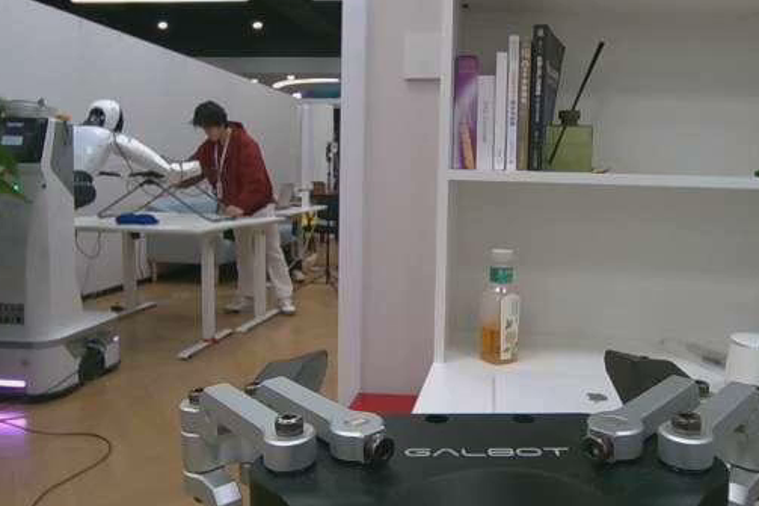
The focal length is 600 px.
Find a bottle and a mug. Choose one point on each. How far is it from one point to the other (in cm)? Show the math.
Bottle: at (500, 299), depth ≈ 104.5 cm
Mug: at (758, 360), depth ≈ 87.8 cm
Gap in the image plane ≈ 37.3 cm
Depth gap = 104.5 - 87.8 = 16.7 cm
Total distance = √(gap in the image plane² + depth gap²) = √(37.3² + 16.7²) = 40.9 cm
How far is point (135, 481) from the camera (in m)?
2.055
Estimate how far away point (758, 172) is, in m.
1.057
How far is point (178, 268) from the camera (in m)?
5.738
